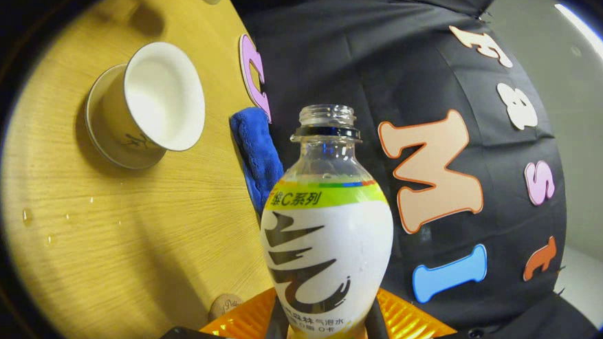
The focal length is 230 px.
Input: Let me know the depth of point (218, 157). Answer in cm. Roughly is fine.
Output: Estimated at 38 cm.
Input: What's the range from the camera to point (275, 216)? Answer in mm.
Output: Close to 86 mm.
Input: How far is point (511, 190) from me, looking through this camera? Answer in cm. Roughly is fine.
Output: Looks like 69 cm.
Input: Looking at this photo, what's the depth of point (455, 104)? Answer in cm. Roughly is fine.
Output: I'd say 77 cm.
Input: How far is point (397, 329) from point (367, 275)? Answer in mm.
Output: Just about 35 mm.
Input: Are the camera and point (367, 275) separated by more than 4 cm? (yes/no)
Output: Yes.
